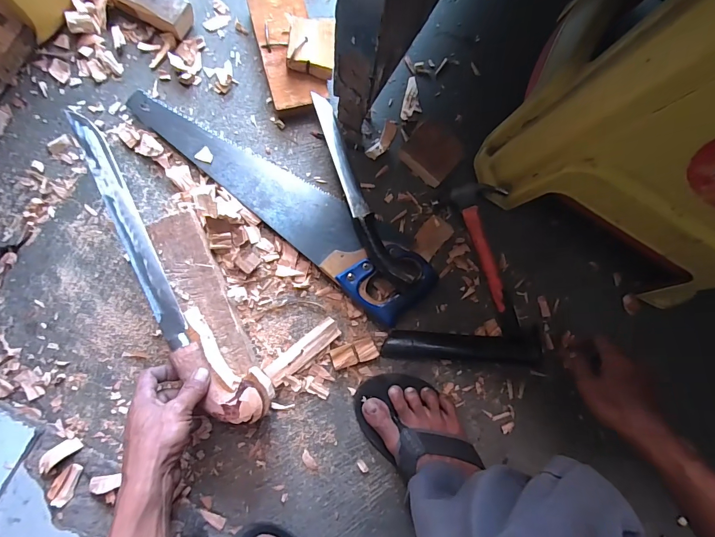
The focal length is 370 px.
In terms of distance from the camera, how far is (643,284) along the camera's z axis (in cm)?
54.7

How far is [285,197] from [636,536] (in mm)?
476

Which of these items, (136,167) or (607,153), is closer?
(607,153)

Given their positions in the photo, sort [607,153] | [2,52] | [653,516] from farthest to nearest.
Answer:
1. [653,516]
2. [2,52]
3. [607,153]

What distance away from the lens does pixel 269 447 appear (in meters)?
0.513

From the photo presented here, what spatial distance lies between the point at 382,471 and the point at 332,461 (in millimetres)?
72

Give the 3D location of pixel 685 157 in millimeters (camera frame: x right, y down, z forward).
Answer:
(290, -98, 332)

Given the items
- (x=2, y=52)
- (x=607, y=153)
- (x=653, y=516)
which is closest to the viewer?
(x=607, y=153)

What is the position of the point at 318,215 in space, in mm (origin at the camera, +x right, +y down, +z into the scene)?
(-55, -74, 525)

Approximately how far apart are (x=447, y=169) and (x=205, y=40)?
1.295 feet

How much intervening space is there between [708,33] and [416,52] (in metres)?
0.372

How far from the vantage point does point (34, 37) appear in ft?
1.676

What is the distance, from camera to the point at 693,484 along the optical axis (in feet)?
1.125

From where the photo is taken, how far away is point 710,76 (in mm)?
273

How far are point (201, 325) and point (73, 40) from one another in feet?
1.483

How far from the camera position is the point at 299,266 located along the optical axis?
0.526 meters

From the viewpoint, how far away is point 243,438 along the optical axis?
51.1 cm

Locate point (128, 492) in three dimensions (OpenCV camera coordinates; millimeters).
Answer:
(-204, 199, 325)

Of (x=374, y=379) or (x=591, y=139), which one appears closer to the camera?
(x=591, y=139)

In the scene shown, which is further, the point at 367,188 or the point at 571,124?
the point at 367,188

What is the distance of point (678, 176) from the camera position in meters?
0.353

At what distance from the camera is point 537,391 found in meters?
0.541

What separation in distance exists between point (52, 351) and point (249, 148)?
388 millimetres
